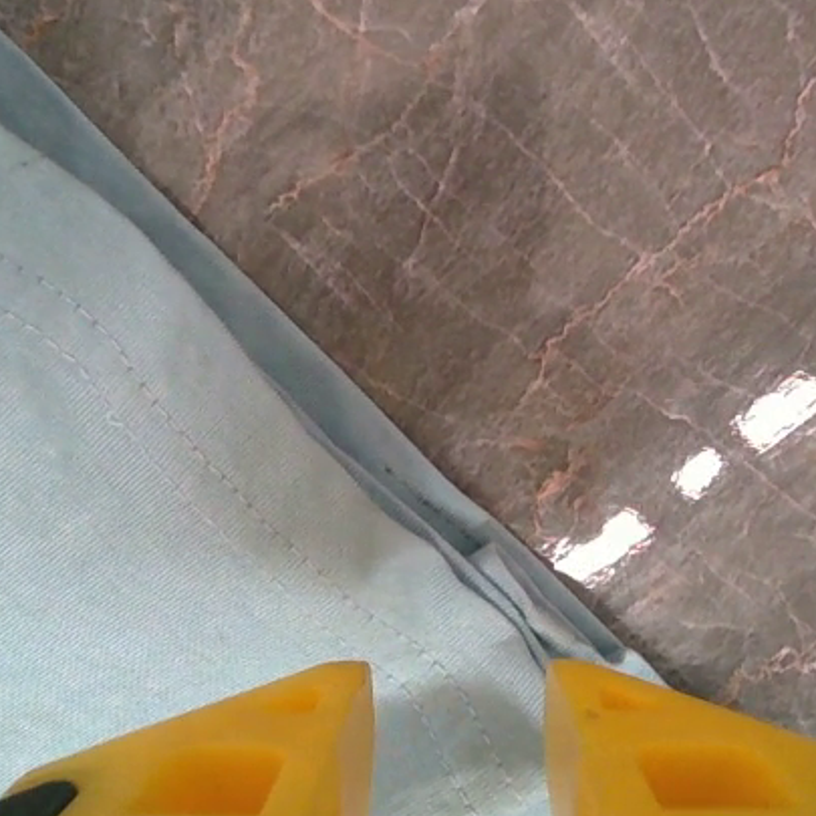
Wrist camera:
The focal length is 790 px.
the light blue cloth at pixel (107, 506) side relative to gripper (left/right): Left
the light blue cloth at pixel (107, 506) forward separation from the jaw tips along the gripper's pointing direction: 2.6 centimeters
